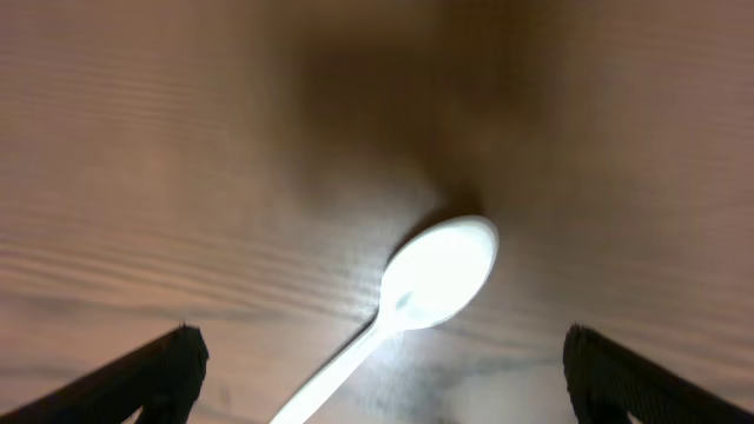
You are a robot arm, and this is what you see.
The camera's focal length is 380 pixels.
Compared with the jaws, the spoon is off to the right.
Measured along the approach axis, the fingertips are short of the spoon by 0.074 m.
